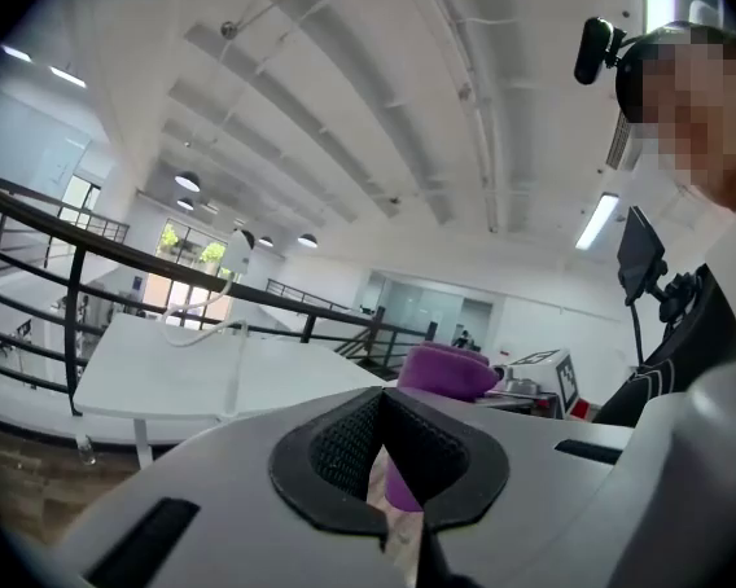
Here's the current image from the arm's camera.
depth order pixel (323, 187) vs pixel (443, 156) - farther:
Pixel (323, 187).
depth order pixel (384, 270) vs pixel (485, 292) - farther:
Pixel (384, 270).
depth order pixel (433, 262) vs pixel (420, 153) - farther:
Pixel (433, 262).
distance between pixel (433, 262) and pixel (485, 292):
4.6 ft.
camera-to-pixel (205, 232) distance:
19.7 ft.
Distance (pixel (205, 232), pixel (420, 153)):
25.0 ft.
